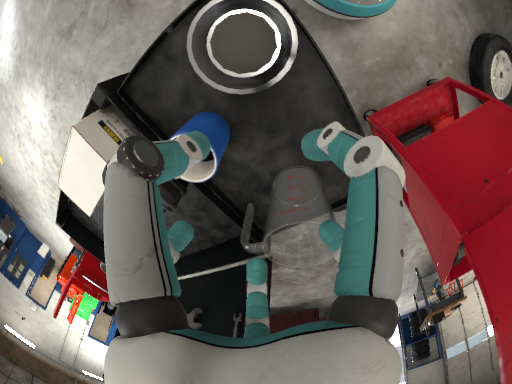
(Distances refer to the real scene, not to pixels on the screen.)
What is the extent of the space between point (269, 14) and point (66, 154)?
16.61 inches

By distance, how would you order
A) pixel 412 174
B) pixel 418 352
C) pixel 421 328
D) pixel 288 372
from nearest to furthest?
pixel 288 372, pixel 412 174, pixel 421 328, pixel 418 352

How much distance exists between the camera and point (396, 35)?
2.520 ft

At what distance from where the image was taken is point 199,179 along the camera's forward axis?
287 millimetres

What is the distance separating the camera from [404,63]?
2.863 ft

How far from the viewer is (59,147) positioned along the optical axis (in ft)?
5.020

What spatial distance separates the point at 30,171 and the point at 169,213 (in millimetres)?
3788

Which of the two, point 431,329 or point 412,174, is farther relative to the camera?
point 431,329

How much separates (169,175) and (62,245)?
20.921 feet

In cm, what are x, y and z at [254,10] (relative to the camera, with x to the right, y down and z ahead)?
(-0.2, -24.4, 19.5)

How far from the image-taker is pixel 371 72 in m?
0.971

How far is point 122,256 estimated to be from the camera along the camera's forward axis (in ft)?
0.127

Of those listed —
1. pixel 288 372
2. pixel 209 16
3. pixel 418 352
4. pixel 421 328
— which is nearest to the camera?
pixel 288 372

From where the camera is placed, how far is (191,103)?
0.304 m

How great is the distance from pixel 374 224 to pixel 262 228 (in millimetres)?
451

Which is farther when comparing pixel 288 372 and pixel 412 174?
pixel 412 174

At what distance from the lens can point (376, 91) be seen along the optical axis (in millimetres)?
1044

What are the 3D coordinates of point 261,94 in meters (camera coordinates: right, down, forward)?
(0.008, -0.150, 0.288)

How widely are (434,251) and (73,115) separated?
282.8cm

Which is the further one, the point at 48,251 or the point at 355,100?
the point at 48,251

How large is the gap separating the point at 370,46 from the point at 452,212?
1.051m

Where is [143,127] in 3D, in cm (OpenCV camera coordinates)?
(-20.1, -11.5, 31.1)

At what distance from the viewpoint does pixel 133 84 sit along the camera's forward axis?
28.0 cm
